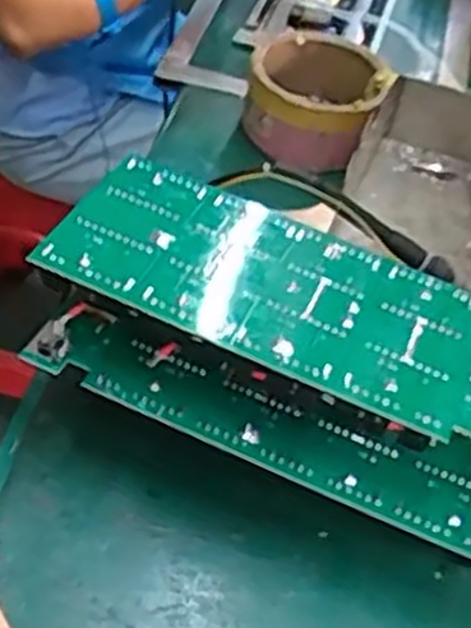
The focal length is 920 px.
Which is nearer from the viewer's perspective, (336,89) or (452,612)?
(452,612)

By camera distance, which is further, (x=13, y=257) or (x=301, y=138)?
(x=13, y=257)

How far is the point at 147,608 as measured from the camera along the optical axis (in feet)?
1.623

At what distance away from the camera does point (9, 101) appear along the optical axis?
1.141 metres

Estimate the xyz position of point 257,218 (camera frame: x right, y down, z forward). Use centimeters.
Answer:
(1.3, -6.0, 59.7)

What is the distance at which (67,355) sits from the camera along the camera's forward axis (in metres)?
0.539

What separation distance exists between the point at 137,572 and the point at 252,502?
0.089 m

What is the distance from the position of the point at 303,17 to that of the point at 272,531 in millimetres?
628

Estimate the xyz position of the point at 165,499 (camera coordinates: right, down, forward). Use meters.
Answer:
(-0.043, 0.114, 0.553)

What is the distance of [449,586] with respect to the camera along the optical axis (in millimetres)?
539

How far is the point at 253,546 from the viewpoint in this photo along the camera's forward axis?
0.536m

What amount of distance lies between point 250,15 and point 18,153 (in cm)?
36.5

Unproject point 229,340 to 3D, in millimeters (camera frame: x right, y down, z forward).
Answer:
(-4, 15, 503)

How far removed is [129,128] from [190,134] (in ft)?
1.059

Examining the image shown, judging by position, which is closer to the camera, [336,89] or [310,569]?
[310,569]

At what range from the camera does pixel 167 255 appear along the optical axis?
54.2 cm

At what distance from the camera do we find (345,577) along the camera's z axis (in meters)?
0.534

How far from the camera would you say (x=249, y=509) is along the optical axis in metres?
0.557

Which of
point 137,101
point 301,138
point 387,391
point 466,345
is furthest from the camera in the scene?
point 137,101

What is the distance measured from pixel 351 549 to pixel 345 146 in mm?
388

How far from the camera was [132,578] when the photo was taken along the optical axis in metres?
0.506

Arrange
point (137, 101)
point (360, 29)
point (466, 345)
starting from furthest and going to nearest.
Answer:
point (137, 101) > point (360, 29) > point (466, 345)

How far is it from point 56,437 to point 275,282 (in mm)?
167
